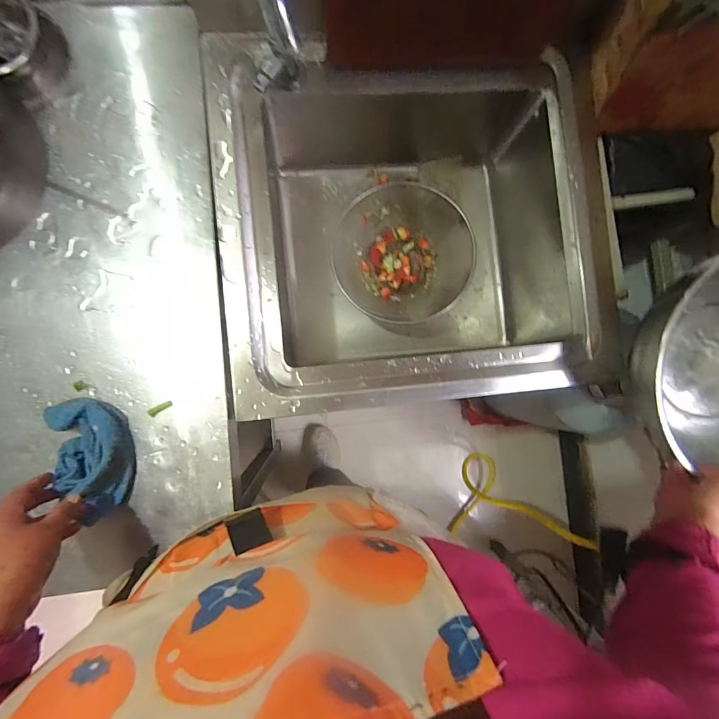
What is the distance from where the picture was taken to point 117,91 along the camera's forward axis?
53.9 cm

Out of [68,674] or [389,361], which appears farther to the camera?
[389,361]

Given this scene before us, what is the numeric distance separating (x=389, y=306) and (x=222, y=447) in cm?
41.1

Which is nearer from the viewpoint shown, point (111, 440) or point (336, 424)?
point (111, 440)

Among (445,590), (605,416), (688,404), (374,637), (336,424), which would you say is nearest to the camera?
(374,637)

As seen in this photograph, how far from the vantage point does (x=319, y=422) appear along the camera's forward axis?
135.1 centimetres

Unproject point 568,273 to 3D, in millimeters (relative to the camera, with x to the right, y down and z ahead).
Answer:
(327, -134, 607)

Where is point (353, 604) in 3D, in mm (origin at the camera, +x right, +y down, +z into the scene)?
(-3, 131, 208)

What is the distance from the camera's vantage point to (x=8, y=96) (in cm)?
54.3

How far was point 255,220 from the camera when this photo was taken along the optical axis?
55.8 cm

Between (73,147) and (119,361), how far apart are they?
0.30 m

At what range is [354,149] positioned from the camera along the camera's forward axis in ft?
2.75

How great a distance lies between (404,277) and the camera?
797mm

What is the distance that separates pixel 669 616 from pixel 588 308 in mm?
404

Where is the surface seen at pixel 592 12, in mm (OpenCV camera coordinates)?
(350, -521, 584)

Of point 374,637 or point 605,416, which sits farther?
point 605,416

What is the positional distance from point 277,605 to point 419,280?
26.66 inches

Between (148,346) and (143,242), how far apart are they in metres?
0.14

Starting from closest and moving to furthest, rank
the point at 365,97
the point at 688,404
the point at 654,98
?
the point at 654,98
the point at 688,404
the point at 365,97

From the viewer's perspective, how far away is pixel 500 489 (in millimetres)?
1439

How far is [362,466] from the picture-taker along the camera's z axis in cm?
136.2

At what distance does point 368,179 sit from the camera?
0.78 metres

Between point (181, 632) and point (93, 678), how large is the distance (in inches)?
1.65
